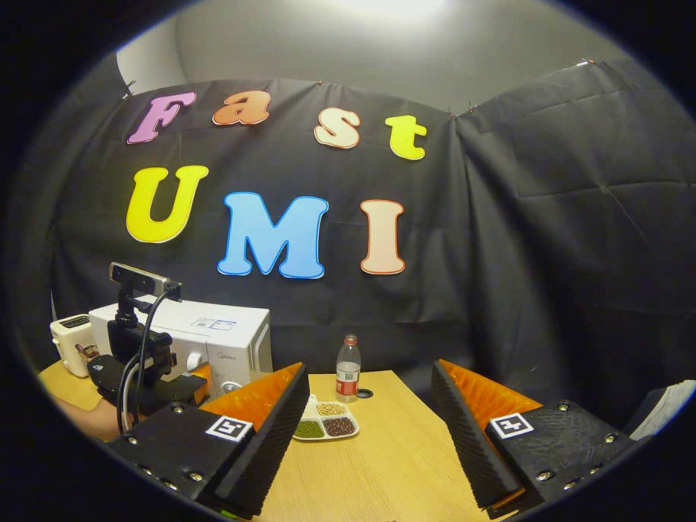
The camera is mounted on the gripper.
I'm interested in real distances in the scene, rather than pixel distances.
how far away is the spot at (244, 188) from the spot at (370, 311)
643 millimetres
The spot at (381, 285) — depth?
840 millimetres
Are the camera and the spot at (247, 193) less than 2000 millimetres apart?
Yes
Can you measure the spot at (435, 242) to the spot at (328, 228)?
407 millimetres
From where this photo was taken, how far away is the spot at (496, 165)?
777 millimetres
The spot at (244, 188) or the spot at (435, 242), farther from camera?
The spot at (435, 242)
What distance is the spot at (328, 228) from the camera at?
816 millimetres
Is the spot at (370, 311) in excess of 600 millimetres from the lens?
Yes
